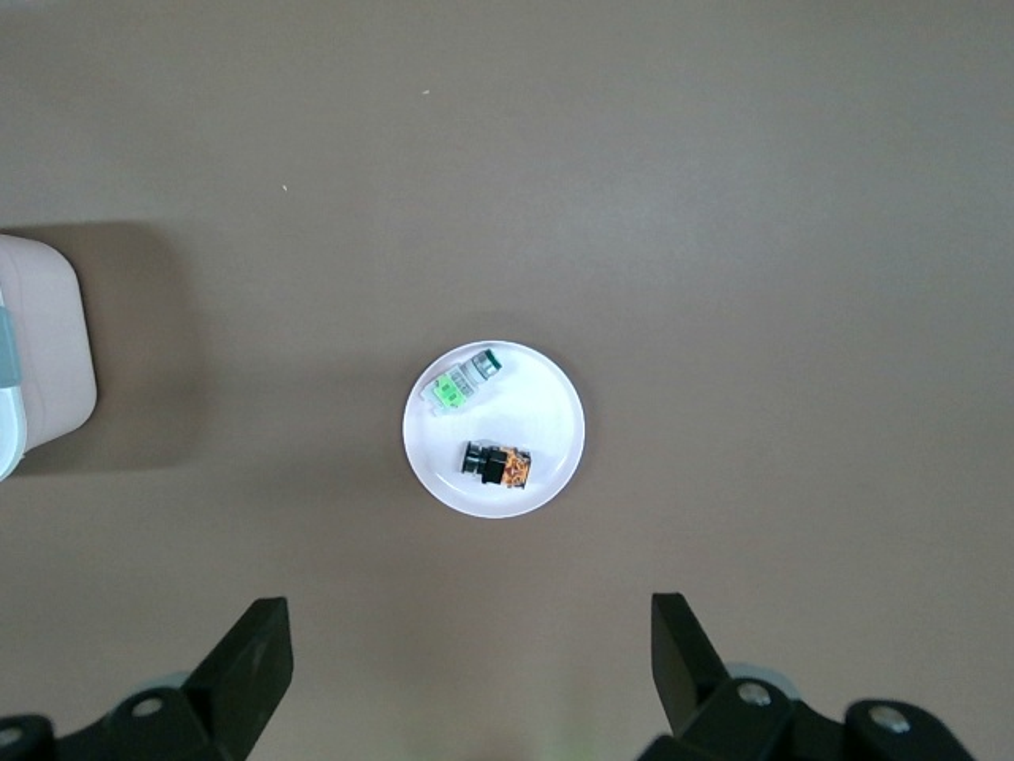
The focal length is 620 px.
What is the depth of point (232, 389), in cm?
64.0
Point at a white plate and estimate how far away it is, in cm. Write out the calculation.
Location: (529, 411)
Endpoints: (403, 429), (583, 429)
Apparent span = 583 − 403 = 180 px
Actual span ≈ 18.4 cm
Distance from the camera = focal length × actual span ÷ apparent span = 620 × 18.4 ÷ 180 = 63.4 cm
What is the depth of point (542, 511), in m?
0.656
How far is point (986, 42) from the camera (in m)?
0.571
